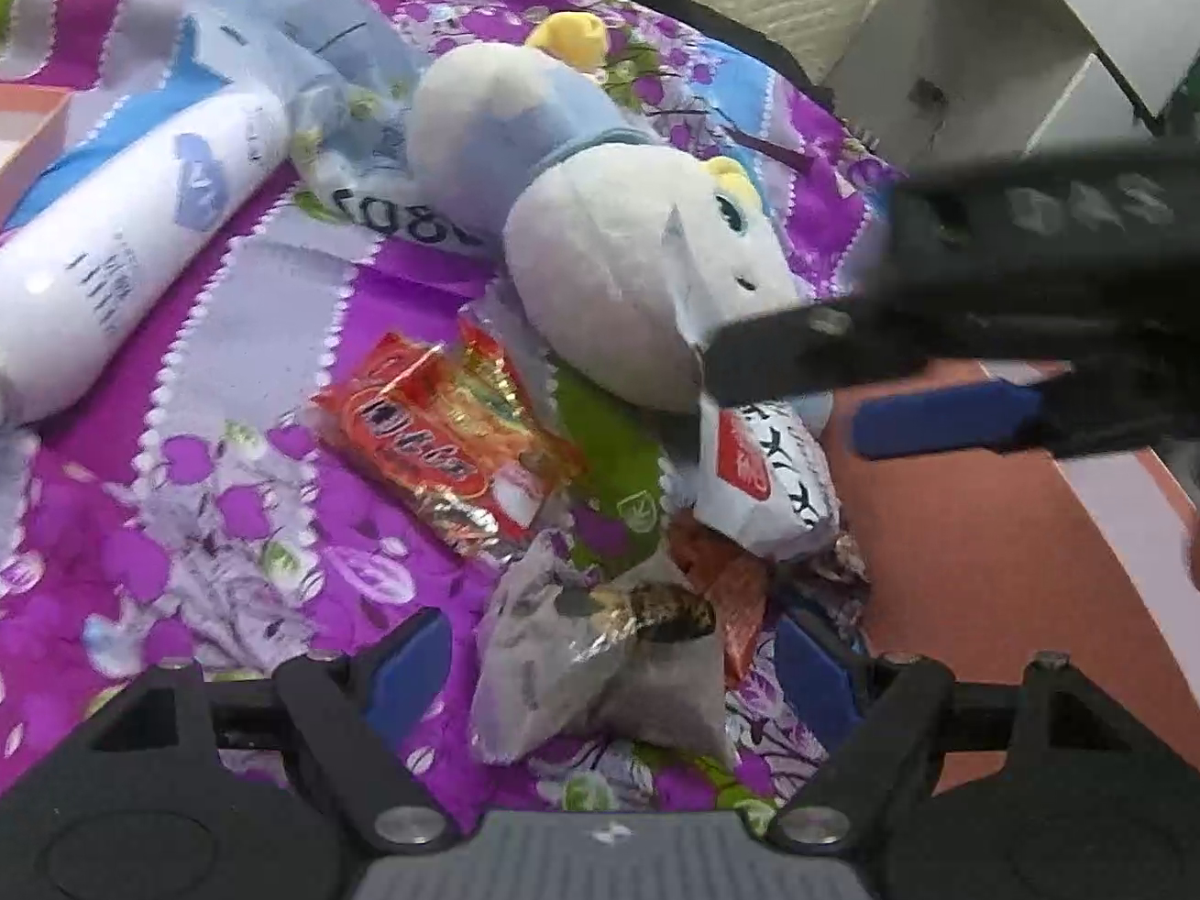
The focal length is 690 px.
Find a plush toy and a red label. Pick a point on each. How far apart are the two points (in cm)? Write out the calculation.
Plush toy: at (522, 148), depth ≈ 27.9 cm
Red label: at (741, 463), depth ≈ 17.1 cm
Gap in the image plane ≈ 15.6 cm
Depth gap = 27.9 - 17.1 = 10.8 cm
Total distance = √(gap in the image plane² + depth gap²) = √(15.6² + 10.8²) = 19.0 cm
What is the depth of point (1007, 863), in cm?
4.8
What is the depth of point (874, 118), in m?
1.856
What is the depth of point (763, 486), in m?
0.178
